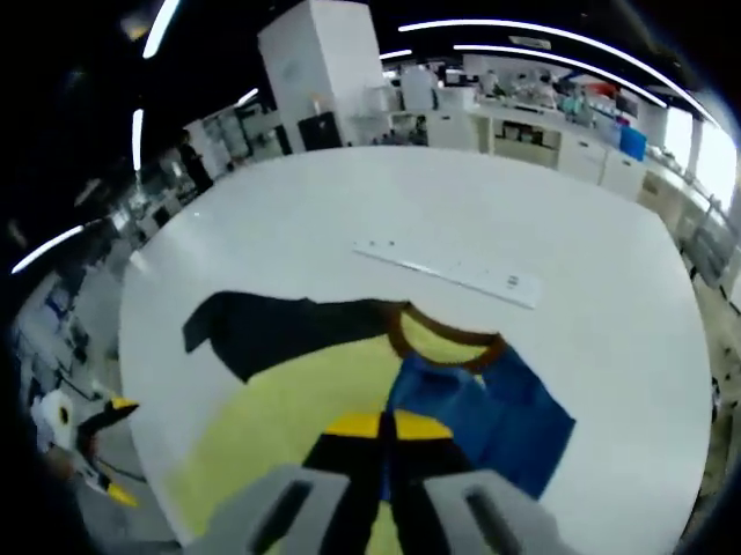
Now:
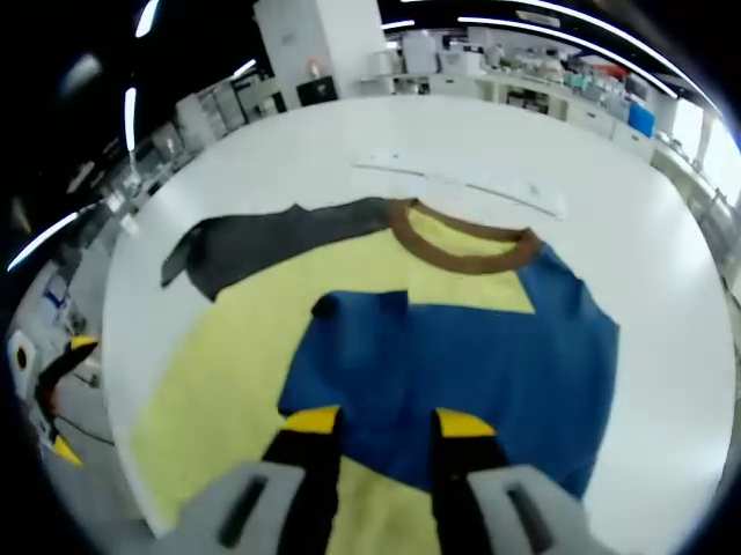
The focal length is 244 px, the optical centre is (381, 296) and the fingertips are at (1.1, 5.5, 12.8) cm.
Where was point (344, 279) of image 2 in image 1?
[350, 381]
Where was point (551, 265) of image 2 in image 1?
[514, 367]
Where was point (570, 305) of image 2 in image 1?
[525, 406]
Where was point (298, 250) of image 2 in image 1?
[312, 347]
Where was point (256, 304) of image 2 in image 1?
[282, 393]
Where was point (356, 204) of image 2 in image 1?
[358, 304]
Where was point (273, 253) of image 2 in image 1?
[292, 347]
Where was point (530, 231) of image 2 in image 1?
[500, 336]
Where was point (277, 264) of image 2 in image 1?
[296, 358]
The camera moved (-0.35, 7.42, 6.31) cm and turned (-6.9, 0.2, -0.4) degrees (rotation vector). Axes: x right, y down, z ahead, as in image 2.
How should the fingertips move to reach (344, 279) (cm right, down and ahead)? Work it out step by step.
Same point in image 1: (350, 381)
Lens distortion: too large to triangulate
Estimated depth ~ 20.0 cm
Right of the camera = (x - centre x) * depth / focal length = (344 - 381) * 20.0 / 244 = -3.0 cm
Down from the camera = (y - centre y) * depth / focal length = (279 - 296) * 20.0 / 244 = -1.4 cm
Offset = (right, down, depth) - fingertips = (-3.0, -1.4, 20.0) - (1.1, 5.5, 12.8) = (-4.1, -6.9, 7.2) cm
Between the fingers? no
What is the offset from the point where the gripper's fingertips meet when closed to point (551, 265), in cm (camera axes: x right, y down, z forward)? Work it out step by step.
Same point in image 1: (514, 367)
Lens distortion: too large to triangulate
Estimated depth ~ 16.8 cm
Right of the camera ~ 14.3 cm
Down from the camera ~ -2.7 cm
Offset = (right, down, depth) - fingertips = (14.3, -2.7, 16.8) - (1.1, 5.5, 12.8) = (13.2, -8.2, 4.0) cm
Between the fingers? no
